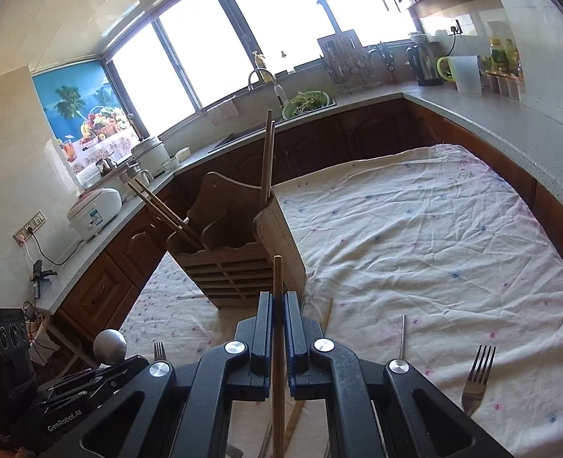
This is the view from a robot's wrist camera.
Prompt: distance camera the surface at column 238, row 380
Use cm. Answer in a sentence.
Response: The camera sees the surface at column 238, row 380 at a depth of 6.7 centimeters.

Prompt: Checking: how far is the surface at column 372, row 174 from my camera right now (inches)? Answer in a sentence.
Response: From the viewpoint of this photo, the surface at column 372, row 174 is 19.4 inches away.

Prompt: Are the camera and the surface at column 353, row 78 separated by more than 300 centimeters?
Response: No.

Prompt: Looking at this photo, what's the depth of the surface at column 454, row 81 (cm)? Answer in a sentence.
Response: The depth of the surface at column 454, row 81 is 64.9 centimeters.

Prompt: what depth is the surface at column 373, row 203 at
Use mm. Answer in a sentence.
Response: The depth of the surface at column 373, row 203 is 426 millimeters.

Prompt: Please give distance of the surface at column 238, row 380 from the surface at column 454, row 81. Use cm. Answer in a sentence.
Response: As the crow flies, the surface at column 238, row 380 to the surface at column 454, row 81 is 109.9 centimeters.

